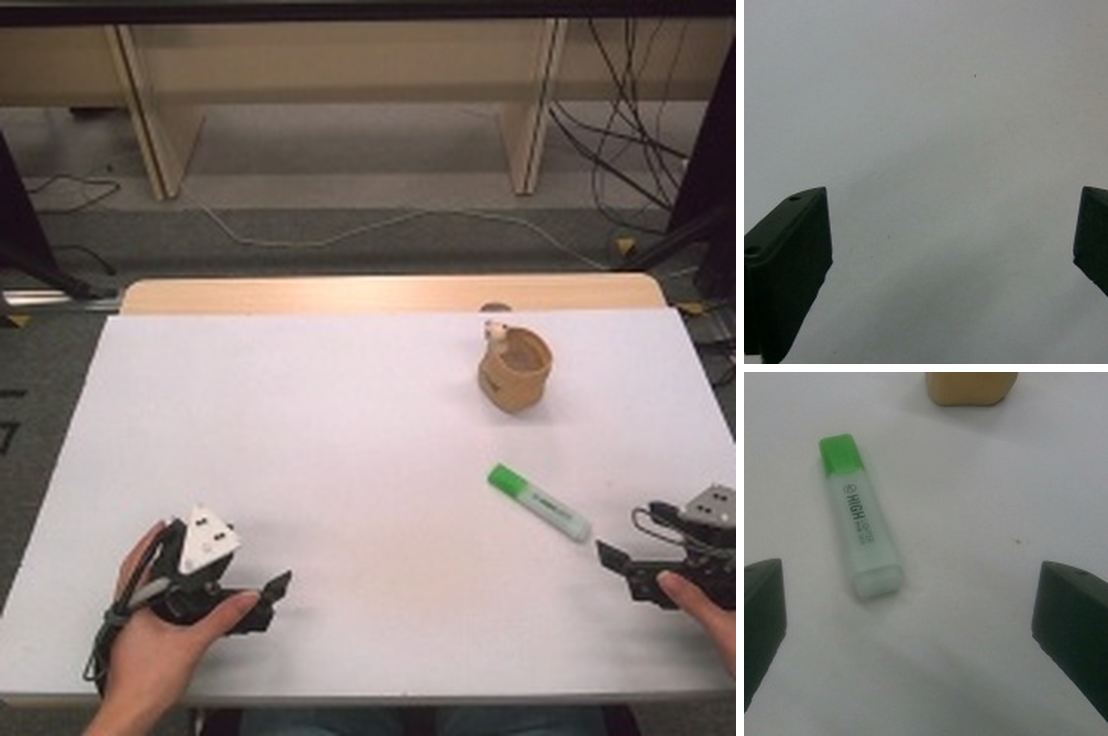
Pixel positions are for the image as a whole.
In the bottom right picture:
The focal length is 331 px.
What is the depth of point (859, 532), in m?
0.167
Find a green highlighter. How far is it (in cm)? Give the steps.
Location: (861, 515)
Opposite edges: (837, 523), (880, 507)
Size in pixels = sqrt((880 - 837)^2 + (523 - 507)^2) = 46 px
True size: about 2.4 cm
Distance = focal length * true size / size in pixels = 331 * 2.4 / 46 = 17.3 cm
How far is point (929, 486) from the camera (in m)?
0.202
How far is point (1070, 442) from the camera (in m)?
0.221
